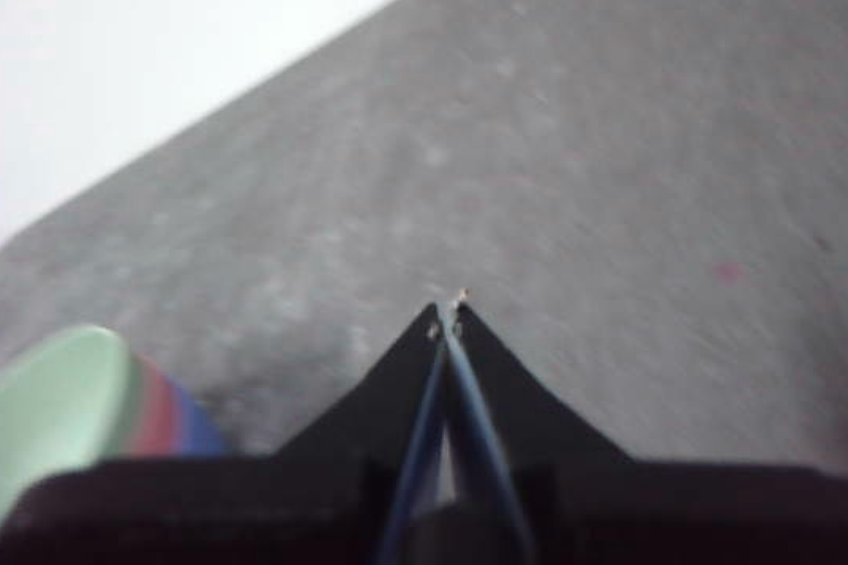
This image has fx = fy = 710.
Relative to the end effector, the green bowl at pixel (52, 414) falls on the left.
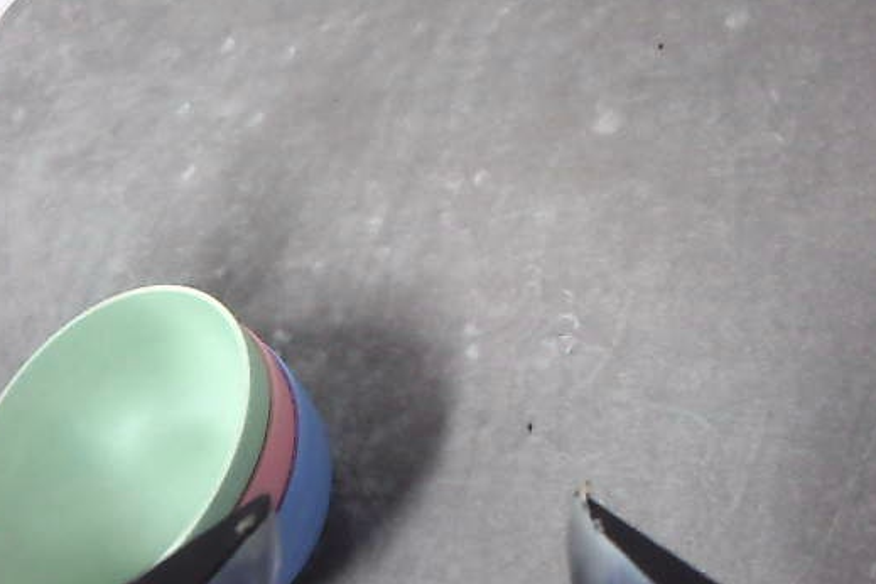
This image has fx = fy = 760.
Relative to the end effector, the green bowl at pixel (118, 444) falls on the left.
